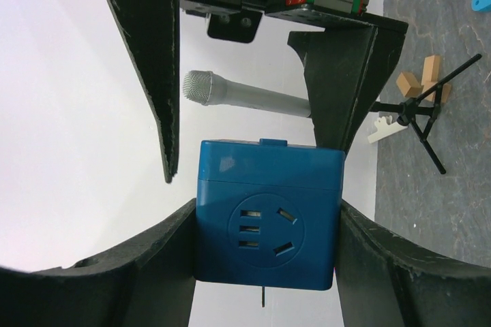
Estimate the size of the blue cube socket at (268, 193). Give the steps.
True span ≈ 5.8 cm
Opposite edges: (262, 286), (273, 140)
Span in pixels = √((273 - 262)² + (286 - 140)²) = 146 px
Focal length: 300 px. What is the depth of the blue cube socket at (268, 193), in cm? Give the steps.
Depth = focal length · true span / span in pixels = 300 · 5.8 / 146 = 11.9 cm
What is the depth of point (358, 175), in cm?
72.9
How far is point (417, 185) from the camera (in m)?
0.559
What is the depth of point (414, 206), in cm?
56.3
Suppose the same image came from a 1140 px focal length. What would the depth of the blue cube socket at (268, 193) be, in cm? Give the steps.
Depth = focal length · true span / span in pixels = 1140 · 5.8 / 146 = 45.3 cm
